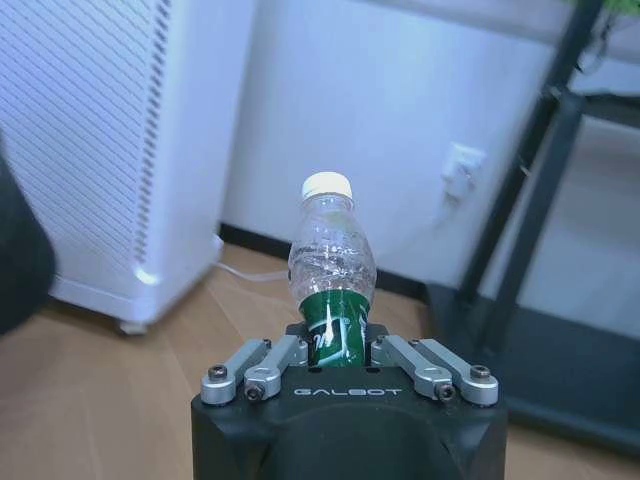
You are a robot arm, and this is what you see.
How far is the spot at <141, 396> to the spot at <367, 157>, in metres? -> roughly 0.659 m
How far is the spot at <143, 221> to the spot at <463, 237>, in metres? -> roughly 0.713 m
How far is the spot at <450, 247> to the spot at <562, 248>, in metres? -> roughly 0.251 m
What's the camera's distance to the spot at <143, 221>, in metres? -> roughly 0.553 m
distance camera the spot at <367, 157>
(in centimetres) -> roughly 90.6 cm
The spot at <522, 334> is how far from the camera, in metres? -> roughly 0.812 m
